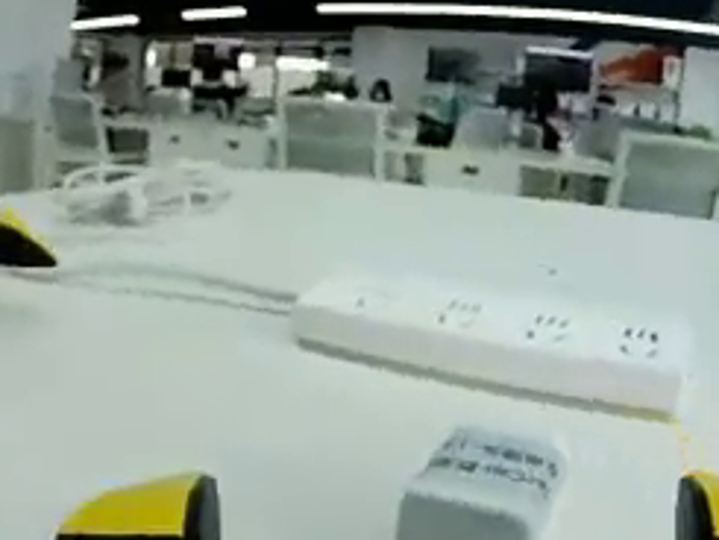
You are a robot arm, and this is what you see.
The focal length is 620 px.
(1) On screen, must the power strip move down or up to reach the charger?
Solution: down
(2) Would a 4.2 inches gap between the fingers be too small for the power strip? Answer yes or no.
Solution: no
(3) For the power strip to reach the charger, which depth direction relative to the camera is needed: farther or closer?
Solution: closer
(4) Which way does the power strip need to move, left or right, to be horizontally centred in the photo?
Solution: left
